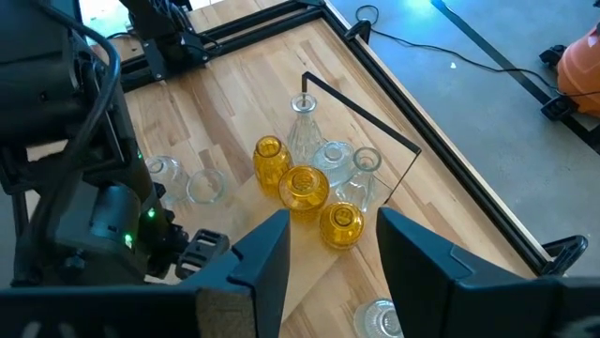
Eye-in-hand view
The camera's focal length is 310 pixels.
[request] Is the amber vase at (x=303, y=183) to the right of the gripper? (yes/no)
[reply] No.
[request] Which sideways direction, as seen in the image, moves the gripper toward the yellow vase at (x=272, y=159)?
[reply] Left.
